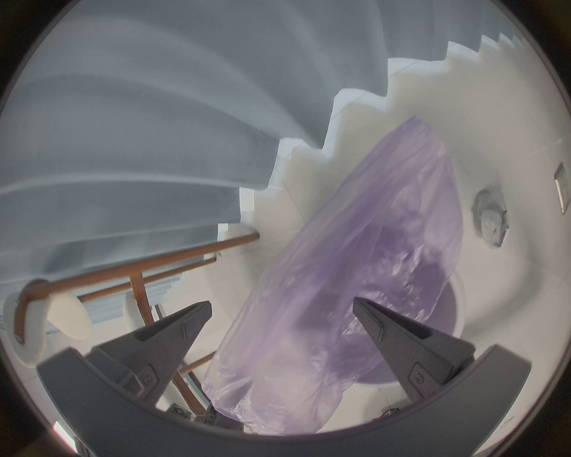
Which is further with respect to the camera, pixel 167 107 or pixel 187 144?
pixel 187 144

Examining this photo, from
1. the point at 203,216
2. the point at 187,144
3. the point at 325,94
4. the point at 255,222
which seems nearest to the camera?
the point at 187,144

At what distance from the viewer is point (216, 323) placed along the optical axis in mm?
846

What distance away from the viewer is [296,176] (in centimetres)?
43.8

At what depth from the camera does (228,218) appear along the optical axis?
49.9 cm

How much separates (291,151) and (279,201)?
15.7 cm

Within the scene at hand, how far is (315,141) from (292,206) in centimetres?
19.8

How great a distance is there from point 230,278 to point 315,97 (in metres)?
0.728

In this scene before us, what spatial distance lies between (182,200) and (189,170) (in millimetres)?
151

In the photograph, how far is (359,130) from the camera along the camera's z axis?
32.2 centimetres

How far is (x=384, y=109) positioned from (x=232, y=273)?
79.3cm

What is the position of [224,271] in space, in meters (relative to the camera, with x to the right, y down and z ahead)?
(-0.290, 0.202, 0.699)

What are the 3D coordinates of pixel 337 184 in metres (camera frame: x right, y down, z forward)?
(0.133, -0.115, 0.377)

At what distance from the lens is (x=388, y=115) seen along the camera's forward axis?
27.6 cm

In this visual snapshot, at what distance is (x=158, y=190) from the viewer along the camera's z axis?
0.305 meters

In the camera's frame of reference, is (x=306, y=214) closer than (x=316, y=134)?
No

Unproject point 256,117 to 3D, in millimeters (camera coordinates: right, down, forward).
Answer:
(-60, -234, 275)

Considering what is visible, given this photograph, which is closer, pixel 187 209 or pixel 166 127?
pixel 166 127

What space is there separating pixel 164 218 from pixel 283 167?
0.365 metres

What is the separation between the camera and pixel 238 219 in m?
0.536

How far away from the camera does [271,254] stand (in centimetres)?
52.5

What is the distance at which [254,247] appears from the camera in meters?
0.563

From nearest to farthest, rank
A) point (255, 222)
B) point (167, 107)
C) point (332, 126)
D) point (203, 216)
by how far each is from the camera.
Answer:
point (167, 107) → point (332, 126) → point (203, 216) → point (255, 222)
